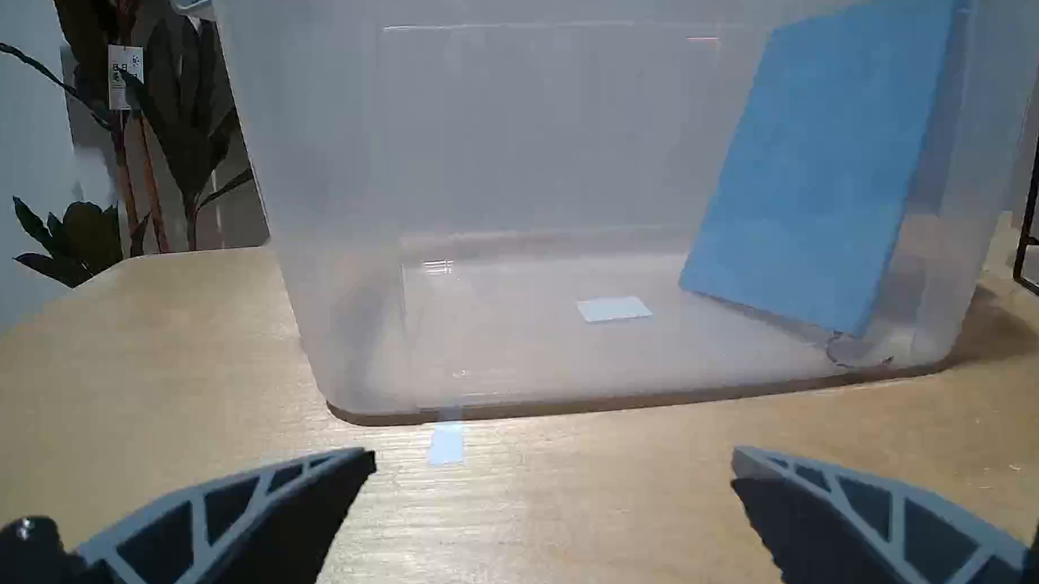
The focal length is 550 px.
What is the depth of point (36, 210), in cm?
130.9
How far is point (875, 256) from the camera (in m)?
0.247
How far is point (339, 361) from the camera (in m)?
0.240
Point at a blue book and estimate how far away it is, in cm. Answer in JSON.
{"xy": [805, 213], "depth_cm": 23.2}
